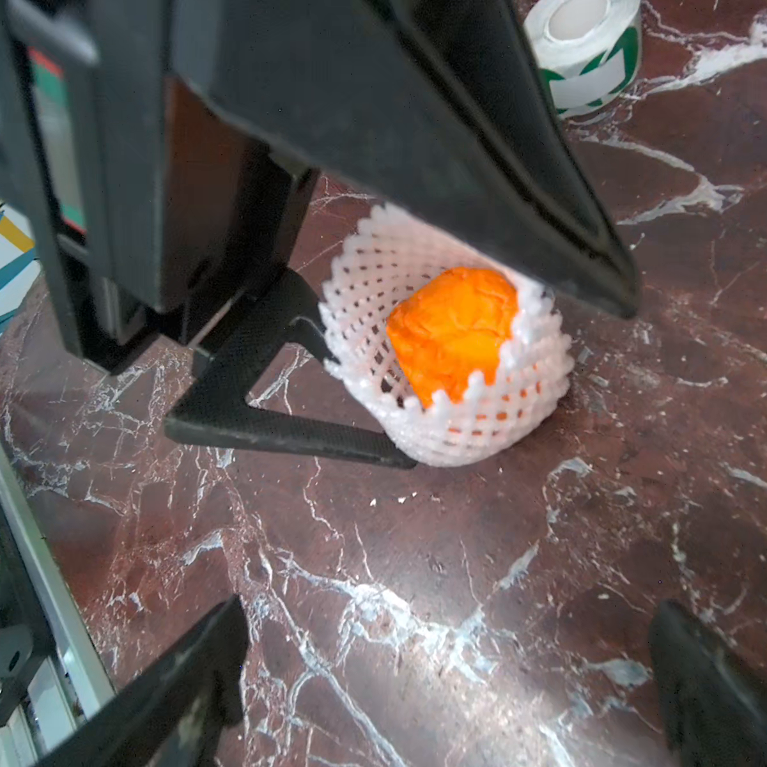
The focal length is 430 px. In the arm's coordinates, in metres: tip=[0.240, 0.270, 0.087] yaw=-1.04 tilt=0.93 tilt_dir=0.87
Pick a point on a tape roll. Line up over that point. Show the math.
Tape roll: pixel (583, 52)
Going straight down, the gripper lands at: (529, 604)
Error right in the picture ≈ 0.047 m
Error up in the picture ≈ 0.208 m
Picture right, in the arm's axes = (cos(yaw), sin(yaw)) = (cos(-1.04), sin(-1.04)) = (0.506, -0.862)
Picture up, in the arm's axes = (-sin(yaw), cos(yaw)) = (0.862, 0.506)
Move = error right * picture right + error up * picture up = 0.047 * (0.506, -0.862) + 0.208 * (0.862, 0.506) = (0.203, 0.065) m
Goal = tip + move = (0.240, 0.270) + (0.203, 0.065) = (0.443, 0.335) m
Distance to move = sqrt(0.203^2 + 0.065^2) = 0.213 m
Lined up to begin with (within 0.02 m)? 0.213 >= 0.02, so no
